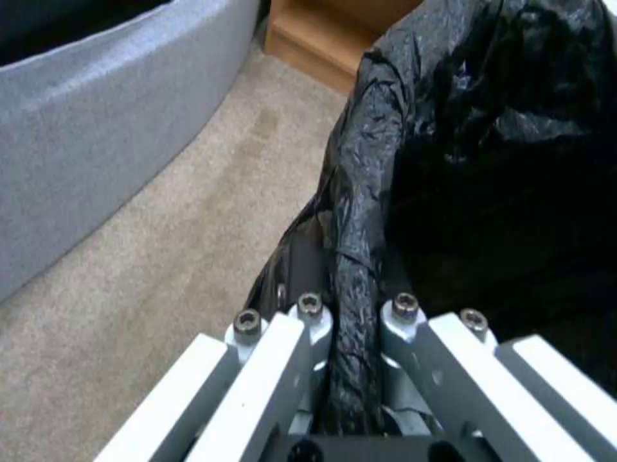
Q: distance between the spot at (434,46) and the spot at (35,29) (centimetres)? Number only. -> 37.4
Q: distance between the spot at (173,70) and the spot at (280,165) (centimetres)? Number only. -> 23.8
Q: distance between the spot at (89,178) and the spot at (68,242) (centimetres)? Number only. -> 7.0
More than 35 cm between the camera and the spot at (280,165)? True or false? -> true
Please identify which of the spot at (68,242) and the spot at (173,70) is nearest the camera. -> spot at (68,242)
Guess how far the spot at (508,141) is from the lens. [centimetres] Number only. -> 17.6
